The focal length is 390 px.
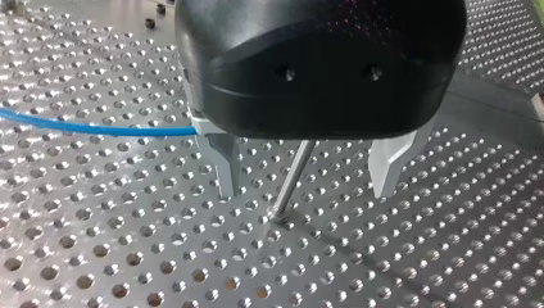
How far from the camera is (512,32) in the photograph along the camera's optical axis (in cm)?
59.0

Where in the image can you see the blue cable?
(96, 128)

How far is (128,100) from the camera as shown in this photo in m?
0.32

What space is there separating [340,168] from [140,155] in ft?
0.52

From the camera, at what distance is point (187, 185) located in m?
0.28

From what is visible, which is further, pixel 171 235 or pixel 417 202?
pixel 417 202

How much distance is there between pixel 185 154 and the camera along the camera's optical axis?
0.977 feet

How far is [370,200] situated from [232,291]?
134mm

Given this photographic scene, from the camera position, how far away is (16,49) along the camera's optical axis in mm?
324

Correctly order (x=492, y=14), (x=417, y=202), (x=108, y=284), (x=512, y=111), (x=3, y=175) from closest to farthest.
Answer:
1. (x=108, y=284)
2. (x=3, y=175)
3. (x=417, y=202)
4. (x=512, y=111)
5. (x=492, y=14)

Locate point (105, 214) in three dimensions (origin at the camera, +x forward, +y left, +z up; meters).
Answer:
(0.251, 0.109, -0.034)

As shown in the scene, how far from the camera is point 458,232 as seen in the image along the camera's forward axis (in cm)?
31.3

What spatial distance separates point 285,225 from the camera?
279mm

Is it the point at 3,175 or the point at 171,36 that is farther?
the point at 171,36

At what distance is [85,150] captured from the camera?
0.28 meters

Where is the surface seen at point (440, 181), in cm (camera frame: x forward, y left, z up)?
(34.6, -14.6, -1.7)

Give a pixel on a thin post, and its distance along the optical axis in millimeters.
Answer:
(291, 184), 256 millimeters

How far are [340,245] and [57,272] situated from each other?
0.591 ft

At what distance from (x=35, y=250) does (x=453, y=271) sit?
27.9cm
